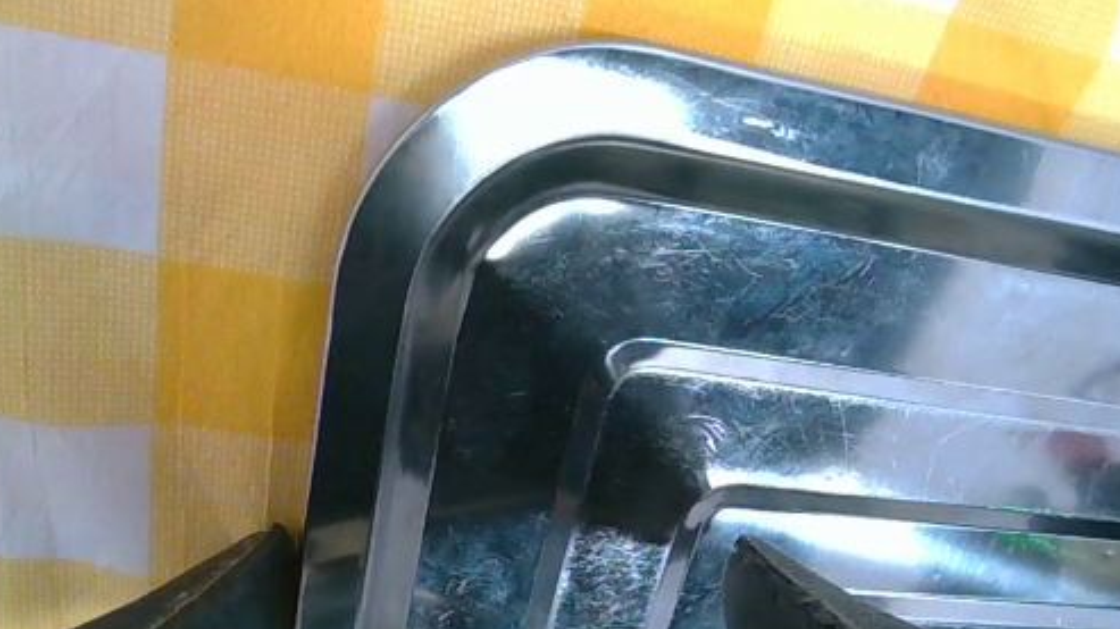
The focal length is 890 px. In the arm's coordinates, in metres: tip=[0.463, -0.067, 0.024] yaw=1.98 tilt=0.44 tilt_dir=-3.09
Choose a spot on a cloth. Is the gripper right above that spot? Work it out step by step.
Cloth: at (103, 112)
Going straight down, the gripper lands at: (502, 550)
Offset right in the image ≈ -0.051 m
Offset up in the image ≈ 0.070 m
Image right, in the arm's axes = (cos(yaw), sin(yaw)) = (cos(1.98), sin(1.98)) = (-0.398, 0.917)
Image up, in the arm's axes = (-sin(yaw), cos(yaw)) = (-0.917, -0.398)
Move = offset right * image right + offset up * image up = -0.051 * (-0.398, 0.917) + 0.070 * (-0.917, -0.398) = (-0.044, -0.075) m
New position = tip + move = (0.463, -0.067) + (-0.044, -0.075) = (0.419, -0.142) m
Distance to move = sqrt((-0.044)^2 + (-0.075)^2) = 0.087 m
Lined up (within 0.02 m)? 0.087 >= 0.02, so no
